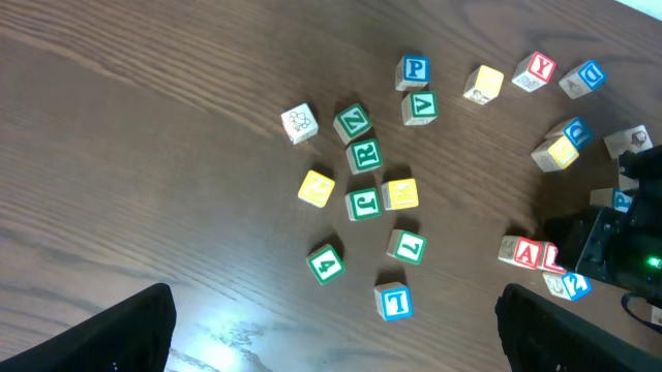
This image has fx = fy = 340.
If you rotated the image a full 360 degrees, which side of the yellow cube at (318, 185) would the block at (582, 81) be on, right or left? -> right
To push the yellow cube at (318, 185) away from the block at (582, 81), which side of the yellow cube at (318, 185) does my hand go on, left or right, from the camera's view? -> right
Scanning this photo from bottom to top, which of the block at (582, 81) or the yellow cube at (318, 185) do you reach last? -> the block
